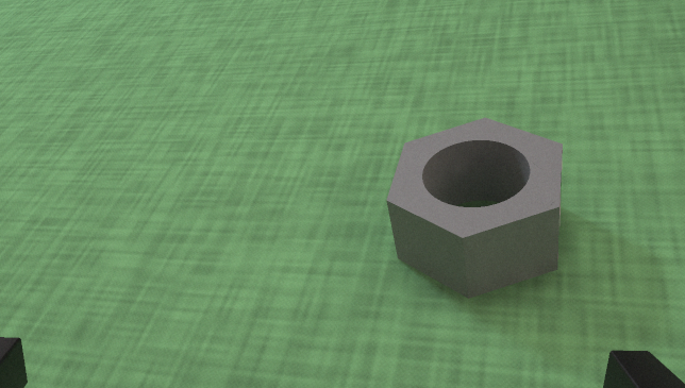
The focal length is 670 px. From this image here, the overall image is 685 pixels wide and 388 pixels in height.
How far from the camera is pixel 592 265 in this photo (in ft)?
0.519

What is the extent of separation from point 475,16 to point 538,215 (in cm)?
13.6

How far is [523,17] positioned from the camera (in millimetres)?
253

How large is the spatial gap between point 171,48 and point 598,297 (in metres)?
0.213

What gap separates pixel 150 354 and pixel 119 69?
16.4cm

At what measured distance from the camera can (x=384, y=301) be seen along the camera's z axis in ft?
0.529

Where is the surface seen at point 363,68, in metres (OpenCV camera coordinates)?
(0.008, -0.046, 0.247)

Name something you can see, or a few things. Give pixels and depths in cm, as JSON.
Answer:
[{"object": "nut", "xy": [484, 234], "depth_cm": 14.5}]

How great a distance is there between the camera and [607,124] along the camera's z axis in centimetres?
19.6

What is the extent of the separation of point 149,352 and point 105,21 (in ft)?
0.730

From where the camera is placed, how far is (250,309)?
0.167m

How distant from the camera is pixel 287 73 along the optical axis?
25.5 centimetres

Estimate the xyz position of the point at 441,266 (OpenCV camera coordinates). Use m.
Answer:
(0.023, 0.017, 0.157)

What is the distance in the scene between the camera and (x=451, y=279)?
0.516 ft

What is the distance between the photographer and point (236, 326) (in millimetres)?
164
